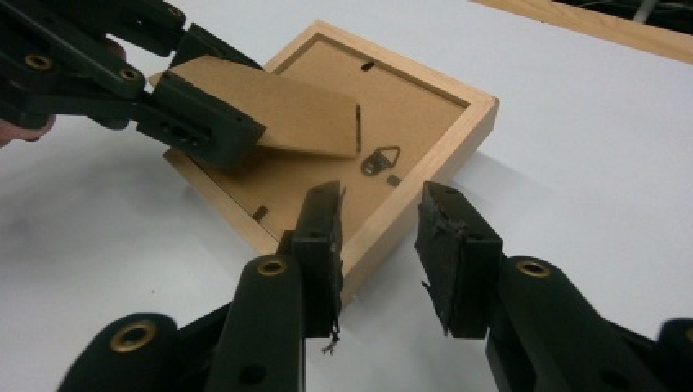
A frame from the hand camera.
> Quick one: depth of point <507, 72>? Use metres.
0.263 metres
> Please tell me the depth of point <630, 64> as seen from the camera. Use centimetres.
26.3 centimetres
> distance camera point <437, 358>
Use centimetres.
14.2 centimetres
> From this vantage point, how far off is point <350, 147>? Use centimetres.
16.3 centimetres
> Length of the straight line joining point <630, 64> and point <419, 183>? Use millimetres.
236 millimetres
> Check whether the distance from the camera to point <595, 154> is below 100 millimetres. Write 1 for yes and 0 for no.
0
